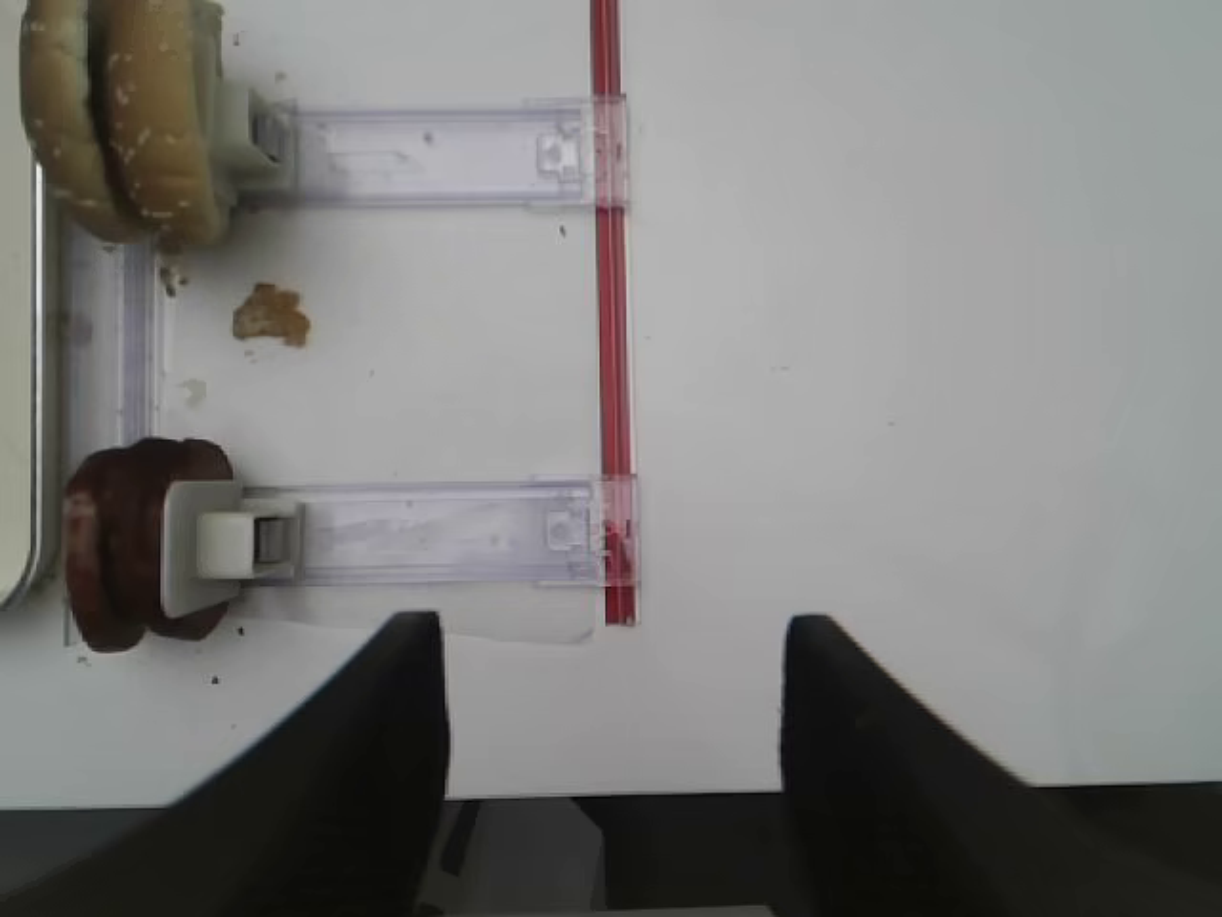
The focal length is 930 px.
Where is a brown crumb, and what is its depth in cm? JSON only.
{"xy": [270, 314], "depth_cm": 32.6}
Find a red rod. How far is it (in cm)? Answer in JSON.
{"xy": [608, 381], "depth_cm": 32.8}
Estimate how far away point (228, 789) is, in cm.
7.9
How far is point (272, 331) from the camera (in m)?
0.325
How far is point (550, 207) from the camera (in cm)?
33.1
